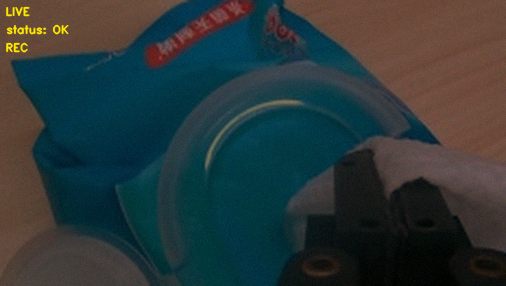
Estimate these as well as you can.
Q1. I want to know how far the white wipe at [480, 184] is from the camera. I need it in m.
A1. About 0.094 meters.

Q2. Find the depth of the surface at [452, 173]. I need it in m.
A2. About 0.096 meters.

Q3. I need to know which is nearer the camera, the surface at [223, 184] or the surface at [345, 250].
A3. The surface at [345, 250].

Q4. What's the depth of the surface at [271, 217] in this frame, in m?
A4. About 0.135 meters.

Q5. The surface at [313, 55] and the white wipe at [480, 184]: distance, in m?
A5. About 0.098 meters.

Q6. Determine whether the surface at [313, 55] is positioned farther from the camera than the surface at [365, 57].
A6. No.

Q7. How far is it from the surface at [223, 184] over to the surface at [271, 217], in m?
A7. About 0.016 meters.

